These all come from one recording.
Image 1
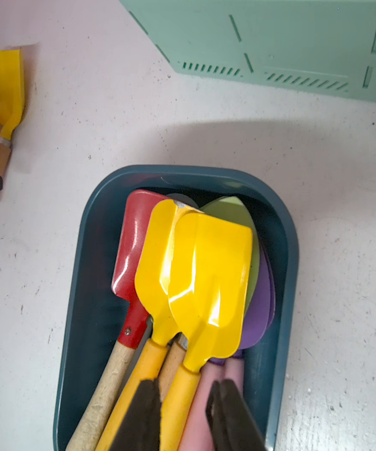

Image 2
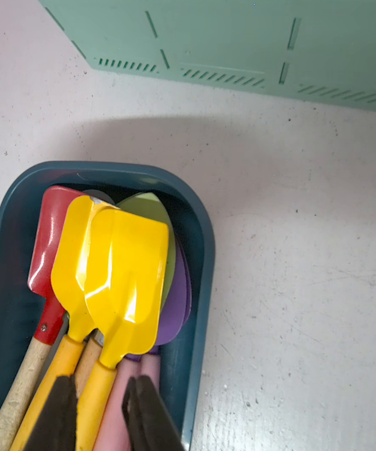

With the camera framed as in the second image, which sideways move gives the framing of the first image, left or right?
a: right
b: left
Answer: b
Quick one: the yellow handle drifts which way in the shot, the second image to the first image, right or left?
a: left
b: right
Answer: b
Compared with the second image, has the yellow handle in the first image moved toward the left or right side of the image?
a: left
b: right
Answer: b
